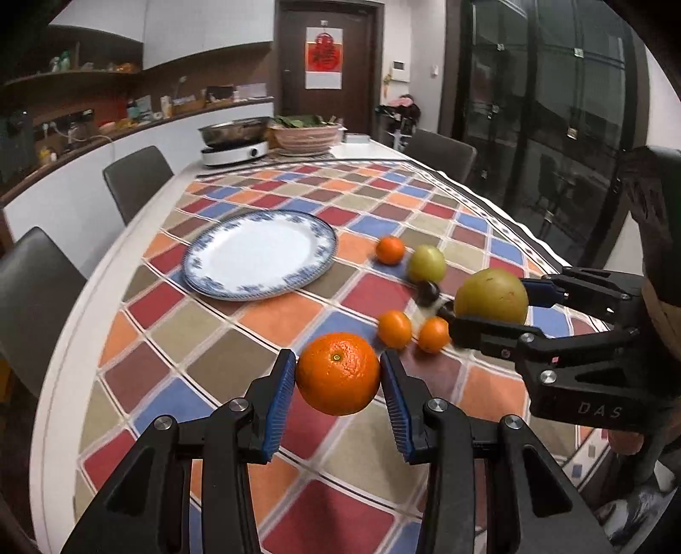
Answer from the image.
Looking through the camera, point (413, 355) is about 22.9 cm away.
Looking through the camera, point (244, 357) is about 22.3 cm away.
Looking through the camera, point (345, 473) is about 15.0 cm away.
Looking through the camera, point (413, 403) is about 7.9 cm away.
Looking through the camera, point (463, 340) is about 13.3 cm away.
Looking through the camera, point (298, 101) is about 191.4 cm away.
